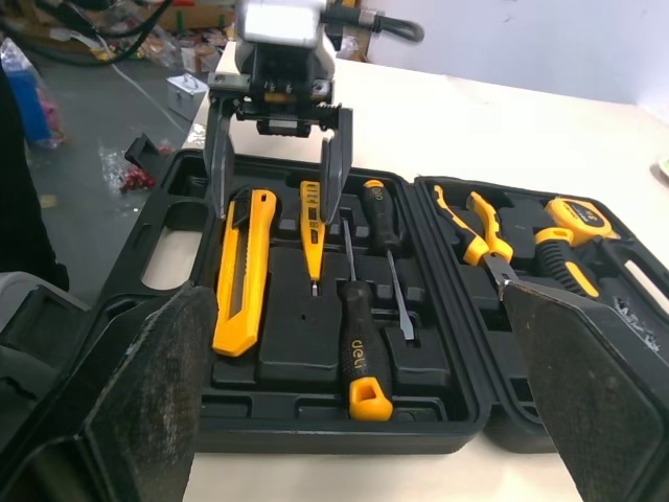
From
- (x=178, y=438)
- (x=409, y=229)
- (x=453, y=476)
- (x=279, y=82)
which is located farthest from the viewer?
(x=409, y=229)

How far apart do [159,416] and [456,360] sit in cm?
17.8

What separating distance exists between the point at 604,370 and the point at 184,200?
0.262m

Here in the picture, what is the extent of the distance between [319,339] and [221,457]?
7.2cm

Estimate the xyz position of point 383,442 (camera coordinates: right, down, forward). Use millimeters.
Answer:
(21, 85, 185)

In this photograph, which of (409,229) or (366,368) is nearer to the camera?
(366,368)

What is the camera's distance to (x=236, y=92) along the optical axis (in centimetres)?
25.5

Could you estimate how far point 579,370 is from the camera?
7.0 cm

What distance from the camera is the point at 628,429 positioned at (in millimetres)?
59

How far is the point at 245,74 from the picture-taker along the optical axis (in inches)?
10.36

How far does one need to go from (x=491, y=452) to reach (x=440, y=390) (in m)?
0.037

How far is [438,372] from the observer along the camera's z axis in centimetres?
21.4

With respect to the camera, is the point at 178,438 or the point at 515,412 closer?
the point at 178,438

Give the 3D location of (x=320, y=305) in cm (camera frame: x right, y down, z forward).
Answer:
(-0.9, 3.0, 23.6)

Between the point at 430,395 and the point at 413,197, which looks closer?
the point at 430,395

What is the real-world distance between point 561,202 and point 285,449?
308 millimetres

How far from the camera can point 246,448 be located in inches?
7.11

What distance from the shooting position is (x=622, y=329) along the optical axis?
0.066 meters

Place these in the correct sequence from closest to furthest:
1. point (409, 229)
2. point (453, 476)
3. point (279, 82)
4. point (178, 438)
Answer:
point (178, 438), point (453, 476), point (279, 82), point (409, 229)

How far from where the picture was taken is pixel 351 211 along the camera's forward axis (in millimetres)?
313

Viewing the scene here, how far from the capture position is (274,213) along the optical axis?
0.958ft

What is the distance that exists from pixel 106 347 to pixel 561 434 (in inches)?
3.18

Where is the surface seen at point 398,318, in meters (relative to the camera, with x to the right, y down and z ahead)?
(0.037, 0.038, 0.243)
